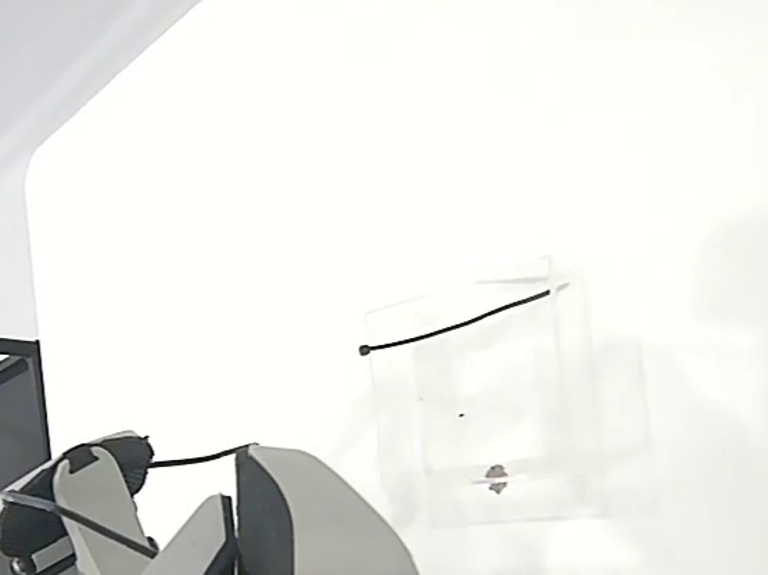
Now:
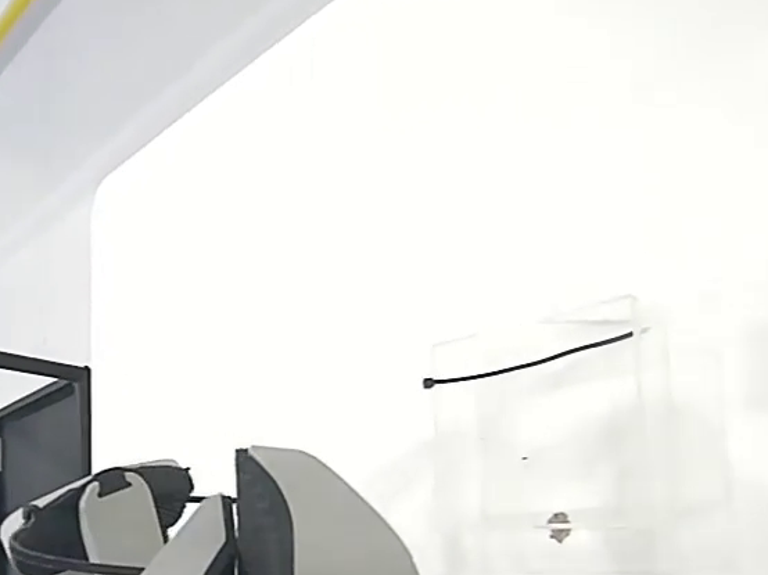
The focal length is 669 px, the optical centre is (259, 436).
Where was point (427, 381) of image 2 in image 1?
[363, 348]
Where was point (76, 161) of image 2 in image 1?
[10, 124]
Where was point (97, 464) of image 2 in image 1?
[58, 439]
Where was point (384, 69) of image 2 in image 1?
[306, 30]
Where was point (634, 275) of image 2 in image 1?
[555, 231]
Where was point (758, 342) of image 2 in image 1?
[672, 292]
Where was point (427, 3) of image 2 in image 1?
out of view
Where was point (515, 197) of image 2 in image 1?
[440, 157]
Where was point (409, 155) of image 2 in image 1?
[336, 118]
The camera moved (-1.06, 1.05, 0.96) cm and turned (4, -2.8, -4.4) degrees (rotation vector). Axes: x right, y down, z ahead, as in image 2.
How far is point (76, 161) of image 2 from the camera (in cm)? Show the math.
Same point in image 1: (10, 124)
Lens distortion: small
With the camera's turn undone = (10, 124) rotated by (-4, 2.8, 4.4) degrees = (75, 168)
Parallax in y = 168 − 161 = 7 px, too small to triangulate
Estimated depth ≈ 205.7 cm
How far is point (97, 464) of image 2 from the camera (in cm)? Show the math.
Same point in image 1: (58, 439)
Lens distortion: small
With the camera's turn undone = (58, 439) rotated by (-4, 2.8, 4.4) degrees = (91, 471)
Parallax in y = 471 − 464 = 7 px, too small to triangulate
Estimated depth ≈ 61.0 cm
